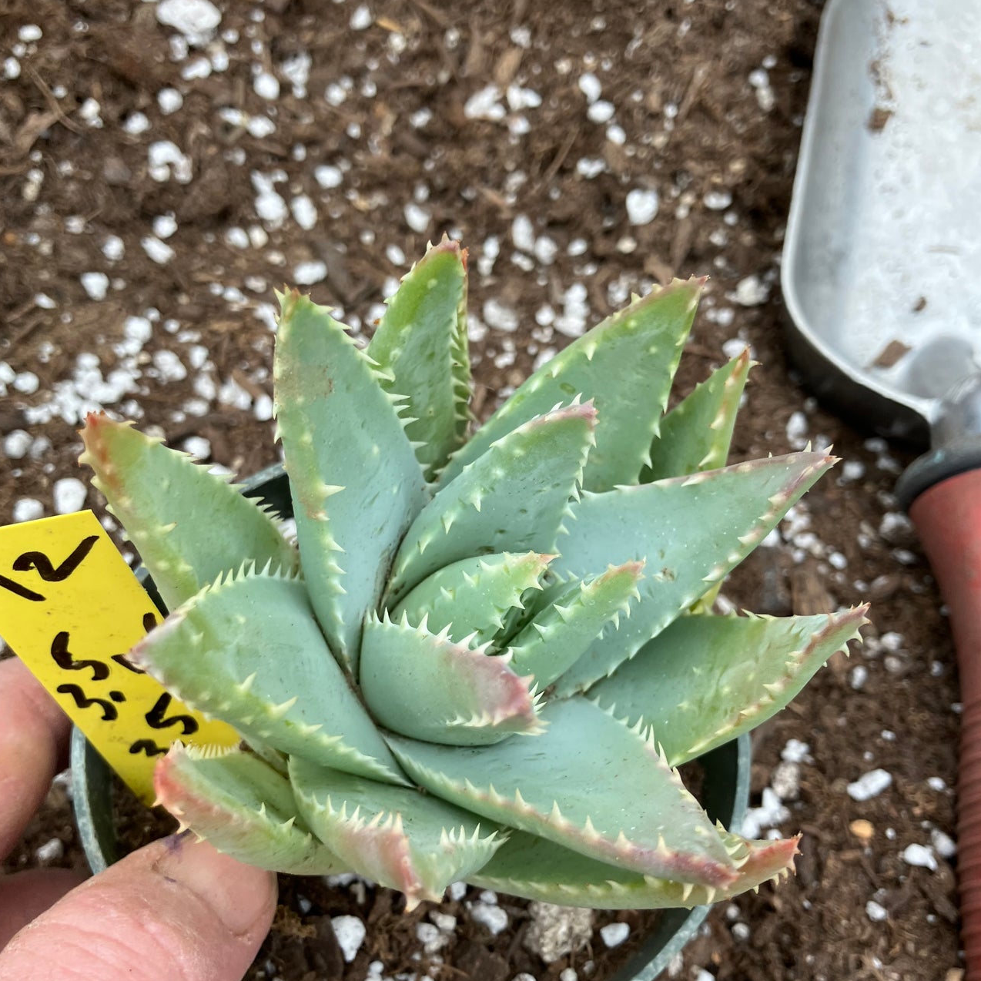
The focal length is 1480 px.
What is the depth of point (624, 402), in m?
0.18
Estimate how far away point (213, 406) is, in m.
0.26
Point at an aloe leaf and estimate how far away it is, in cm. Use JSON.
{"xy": [339, 468], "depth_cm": 17.0}
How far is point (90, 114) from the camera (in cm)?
27.0
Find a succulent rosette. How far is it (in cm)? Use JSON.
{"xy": [475, 609], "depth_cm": 16.5}
